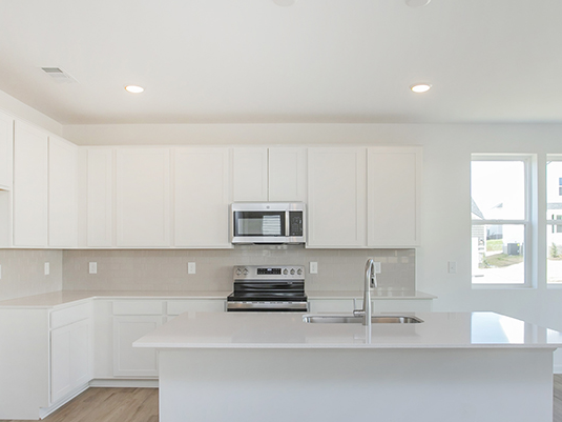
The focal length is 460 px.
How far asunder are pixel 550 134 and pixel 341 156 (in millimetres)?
2235

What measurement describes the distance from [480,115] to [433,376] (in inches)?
116

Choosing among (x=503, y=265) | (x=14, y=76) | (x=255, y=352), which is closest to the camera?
(x=255, y=352)

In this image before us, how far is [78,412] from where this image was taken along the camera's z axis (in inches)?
141

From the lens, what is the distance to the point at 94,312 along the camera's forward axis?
165 inches

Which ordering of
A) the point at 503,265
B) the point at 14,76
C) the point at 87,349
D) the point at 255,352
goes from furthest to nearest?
the point at 503,265 → the point at 87,349 → the point at 14,76 → the point at 255,352

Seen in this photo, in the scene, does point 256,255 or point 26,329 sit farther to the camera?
point 256,255

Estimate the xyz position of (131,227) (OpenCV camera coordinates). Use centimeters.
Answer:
(-143, 17, 443)

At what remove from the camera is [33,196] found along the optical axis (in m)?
3.73

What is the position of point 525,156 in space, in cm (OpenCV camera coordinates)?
(257, -57, 486)

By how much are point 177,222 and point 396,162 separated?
2.18m

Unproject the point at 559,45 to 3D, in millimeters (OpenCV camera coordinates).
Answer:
(1694, -1000, 2836)

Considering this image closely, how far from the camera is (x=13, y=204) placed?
3.48m

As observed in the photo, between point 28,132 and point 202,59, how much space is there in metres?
1.65

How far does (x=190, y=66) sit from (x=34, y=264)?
8.02ft

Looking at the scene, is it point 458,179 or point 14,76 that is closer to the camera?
point 14,76

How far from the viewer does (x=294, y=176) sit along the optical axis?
4432mm

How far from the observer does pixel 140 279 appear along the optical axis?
4.72m

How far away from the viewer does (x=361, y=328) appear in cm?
246

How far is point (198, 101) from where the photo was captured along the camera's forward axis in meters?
3.99

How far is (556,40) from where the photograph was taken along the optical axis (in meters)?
2.76

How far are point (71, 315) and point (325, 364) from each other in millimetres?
2458

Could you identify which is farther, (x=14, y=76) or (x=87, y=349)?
(x=87, y=349)
